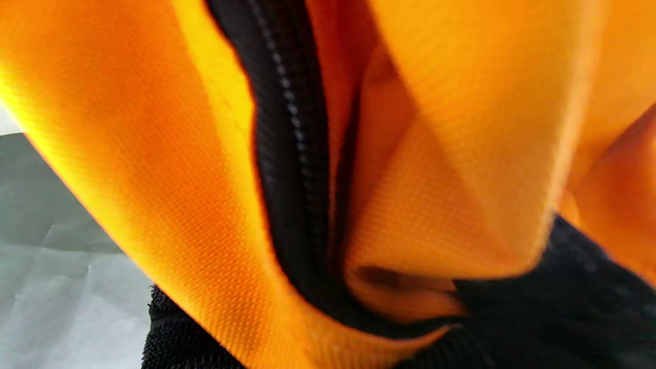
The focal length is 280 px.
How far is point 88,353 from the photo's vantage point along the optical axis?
46.6cm

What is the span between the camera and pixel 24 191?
0.415 m

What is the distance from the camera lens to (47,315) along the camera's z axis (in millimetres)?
429

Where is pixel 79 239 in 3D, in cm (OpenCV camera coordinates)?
(-39.2, 8.4, 44.8)

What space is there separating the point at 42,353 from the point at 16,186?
264 millimetres

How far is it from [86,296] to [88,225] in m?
0.118

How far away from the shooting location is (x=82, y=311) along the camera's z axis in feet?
1.493

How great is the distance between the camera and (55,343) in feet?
1.435

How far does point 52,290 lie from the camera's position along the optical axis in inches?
16.95

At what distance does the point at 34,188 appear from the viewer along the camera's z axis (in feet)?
1.384

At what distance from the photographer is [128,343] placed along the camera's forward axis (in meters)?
0.502

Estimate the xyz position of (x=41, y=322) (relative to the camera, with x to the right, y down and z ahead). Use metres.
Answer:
(-0.435, 0.210, 0.425)

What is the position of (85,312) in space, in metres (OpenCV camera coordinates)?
(-0.391, 0.208, 0.458)

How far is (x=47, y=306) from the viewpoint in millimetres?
428

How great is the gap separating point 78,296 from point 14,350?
10.3 cm
